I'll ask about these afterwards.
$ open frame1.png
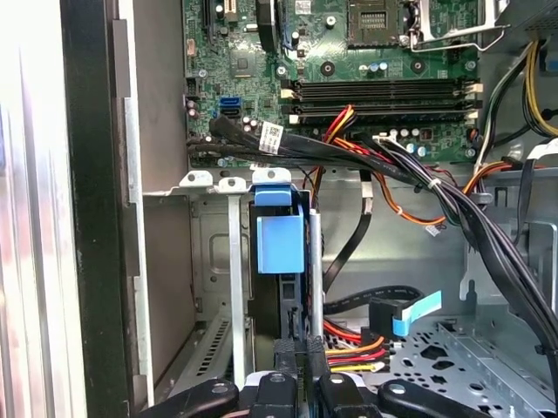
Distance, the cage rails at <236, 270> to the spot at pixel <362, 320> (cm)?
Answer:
19.8
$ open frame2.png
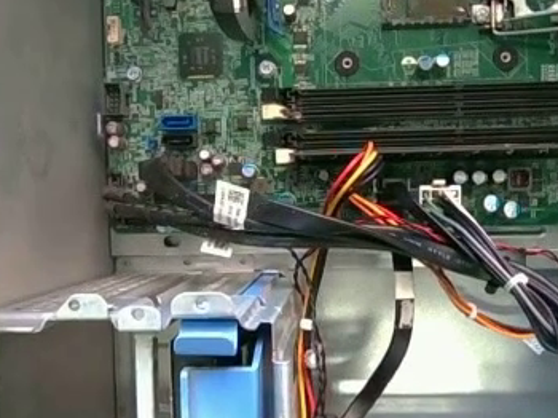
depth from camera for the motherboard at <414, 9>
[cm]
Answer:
30.3
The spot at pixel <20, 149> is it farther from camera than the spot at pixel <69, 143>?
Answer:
nope
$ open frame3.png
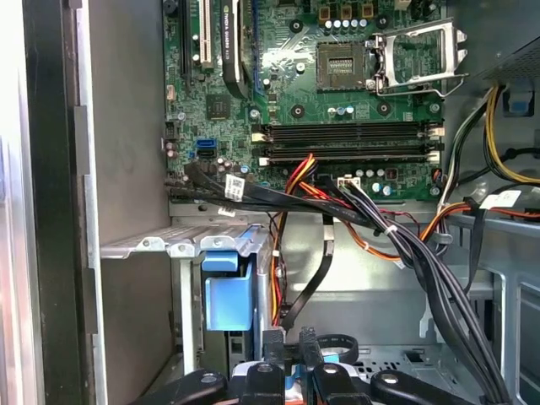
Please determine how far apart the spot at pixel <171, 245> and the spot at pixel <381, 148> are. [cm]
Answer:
19.9
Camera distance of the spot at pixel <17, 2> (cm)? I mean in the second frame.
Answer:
22.9
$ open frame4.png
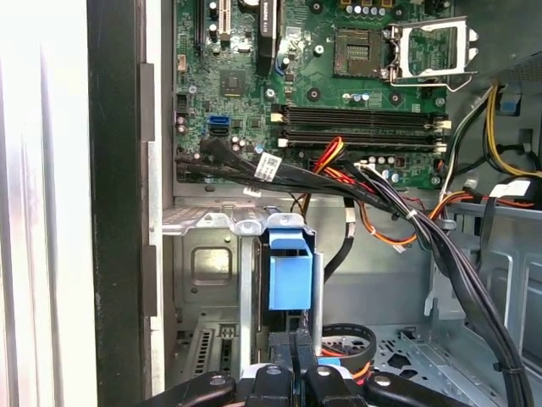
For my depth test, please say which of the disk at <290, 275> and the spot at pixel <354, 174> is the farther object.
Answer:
spot at pixel <354, 174>
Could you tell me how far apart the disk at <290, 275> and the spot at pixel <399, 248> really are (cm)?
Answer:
20.2
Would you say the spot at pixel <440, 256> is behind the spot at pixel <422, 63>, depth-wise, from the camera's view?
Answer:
nope
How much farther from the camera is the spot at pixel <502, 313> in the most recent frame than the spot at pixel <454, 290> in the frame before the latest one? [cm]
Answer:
4.1
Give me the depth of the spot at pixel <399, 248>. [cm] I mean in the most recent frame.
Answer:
32.8
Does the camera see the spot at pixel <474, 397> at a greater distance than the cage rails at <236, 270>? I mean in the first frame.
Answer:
yep
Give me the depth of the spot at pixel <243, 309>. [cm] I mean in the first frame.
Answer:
16.3
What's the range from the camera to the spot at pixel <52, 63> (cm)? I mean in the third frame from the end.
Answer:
26.0
